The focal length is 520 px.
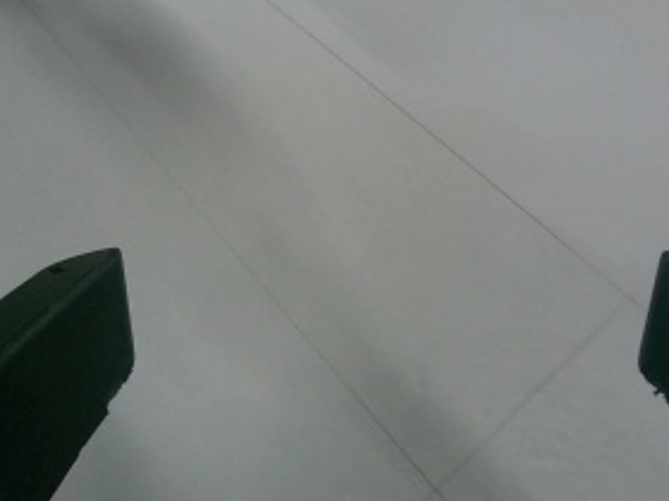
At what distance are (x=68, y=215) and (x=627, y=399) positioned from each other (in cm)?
20.5

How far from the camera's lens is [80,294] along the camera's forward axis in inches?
2.97

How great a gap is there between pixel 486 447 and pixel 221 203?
125 mm

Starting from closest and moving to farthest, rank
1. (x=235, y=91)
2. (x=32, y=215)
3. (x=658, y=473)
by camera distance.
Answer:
1. (x=658, y=473)
2. (x=32, y=215)
3. (x=235, y=91)

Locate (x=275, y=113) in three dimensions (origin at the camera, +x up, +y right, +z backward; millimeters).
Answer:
(58, -25, -219)

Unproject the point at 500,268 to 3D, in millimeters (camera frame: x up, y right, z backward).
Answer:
(-6, 59, -184)

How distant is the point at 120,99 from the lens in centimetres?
22.4

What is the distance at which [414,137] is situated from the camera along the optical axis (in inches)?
8.34

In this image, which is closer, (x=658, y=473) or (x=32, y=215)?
(x=658, y=473)

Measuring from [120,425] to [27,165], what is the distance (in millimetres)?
116

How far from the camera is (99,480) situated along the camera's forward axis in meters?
0.154

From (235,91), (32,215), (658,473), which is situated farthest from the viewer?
(235,91)

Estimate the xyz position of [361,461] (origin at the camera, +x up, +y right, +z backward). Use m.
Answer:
(-0.063, 0.008, -0.155)

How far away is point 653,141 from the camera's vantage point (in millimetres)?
209

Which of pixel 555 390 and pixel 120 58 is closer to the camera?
pixel 555 390

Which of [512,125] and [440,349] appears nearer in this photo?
[440,349]

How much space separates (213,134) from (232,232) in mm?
48

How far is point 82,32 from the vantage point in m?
0.244

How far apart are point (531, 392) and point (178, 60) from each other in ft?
0.657

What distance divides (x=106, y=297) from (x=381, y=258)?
0.116 meters

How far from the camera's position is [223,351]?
172 millimetres

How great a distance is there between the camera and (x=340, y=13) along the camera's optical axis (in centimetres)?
24.8

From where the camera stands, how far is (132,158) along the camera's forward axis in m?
0.209
